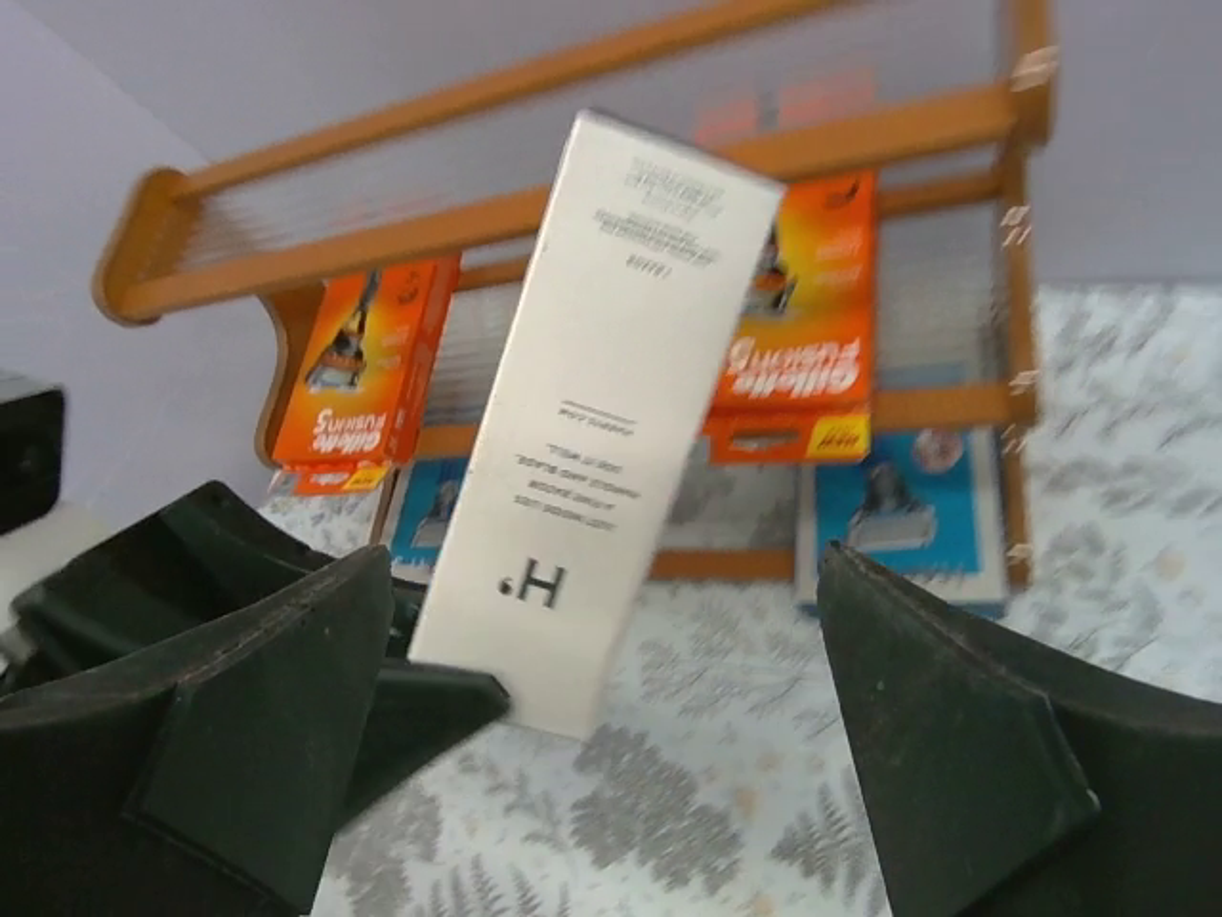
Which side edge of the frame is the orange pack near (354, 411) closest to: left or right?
left
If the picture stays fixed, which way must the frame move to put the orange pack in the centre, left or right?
left
